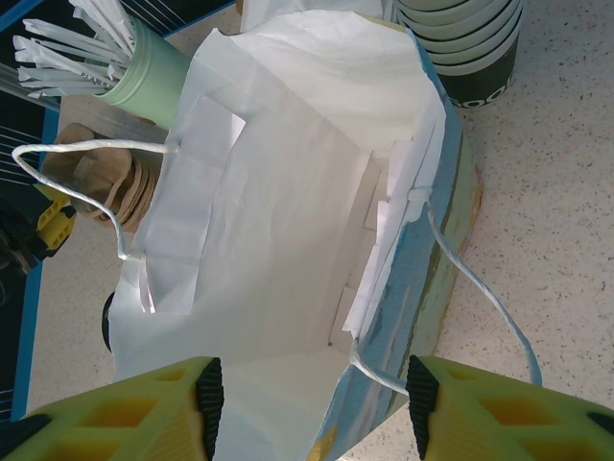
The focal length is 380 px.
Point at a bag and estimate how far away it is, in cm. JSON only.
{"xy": [284, 259], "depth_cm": 32.4}
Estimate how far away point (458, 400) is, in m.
0.067
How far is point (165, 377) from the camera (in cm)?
7.8
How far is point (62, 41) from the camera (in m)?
0.457
